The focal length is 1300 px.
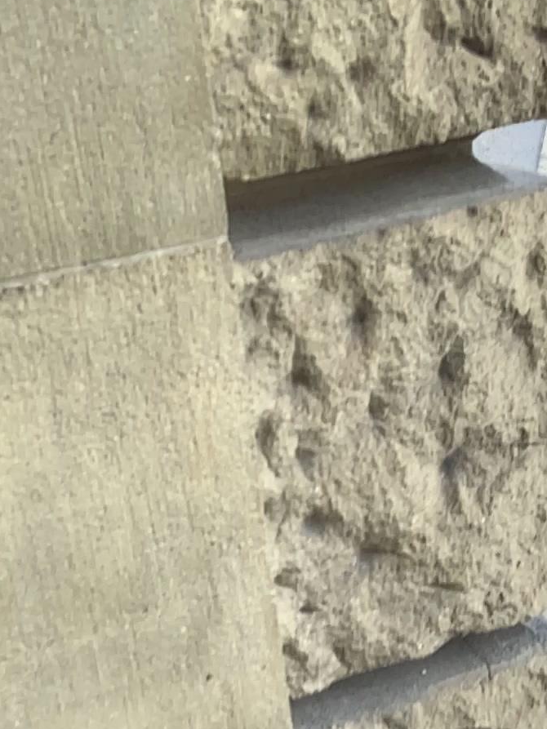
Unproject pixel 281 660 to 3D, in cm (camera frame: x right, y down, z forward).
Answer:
(1, 27, 117)

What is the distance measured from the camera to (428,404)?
1.23m

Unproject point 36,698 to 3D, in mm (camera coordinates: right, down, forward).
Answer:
(-198, 278, 1066)

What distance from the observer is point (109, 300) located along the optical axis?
1000 mm

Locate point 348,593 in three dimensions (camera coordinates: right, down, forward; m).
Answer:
(0.07, 0.22, 1.25)

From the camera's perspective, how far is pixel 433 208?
3.91ft

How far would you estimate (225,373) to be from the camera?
1.07 meters

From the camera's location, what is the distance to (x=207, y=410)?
3.48ft

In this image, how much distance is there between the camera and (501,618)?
1.33 meters

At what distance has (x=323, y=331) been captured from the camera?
116 centimetres

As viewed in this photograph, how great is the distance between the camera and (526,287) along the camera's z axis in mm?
1236

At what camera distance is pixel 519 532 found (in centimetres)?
131
